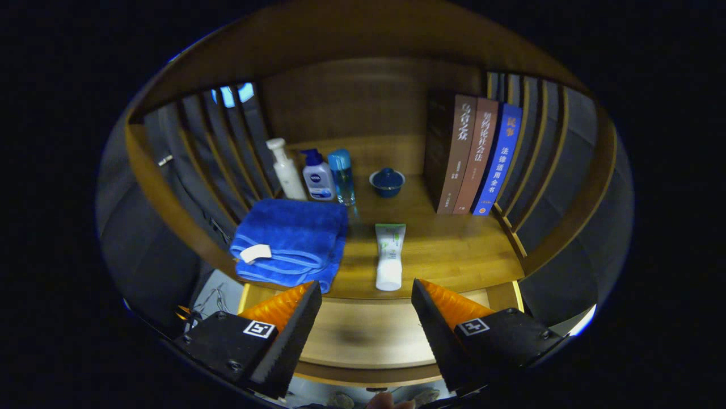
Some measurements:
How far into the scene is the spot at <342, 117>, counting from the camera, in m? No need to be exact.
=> 0.37m
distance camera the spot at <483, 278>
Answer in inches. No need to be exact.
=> 10in
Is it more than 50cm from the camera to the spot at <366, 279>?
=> No
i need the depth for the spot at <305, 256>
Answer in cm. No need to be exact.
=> 24cm
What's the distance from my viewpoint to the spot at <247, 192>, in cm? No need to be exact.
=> 33cm
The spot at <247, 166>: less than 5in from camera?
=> No
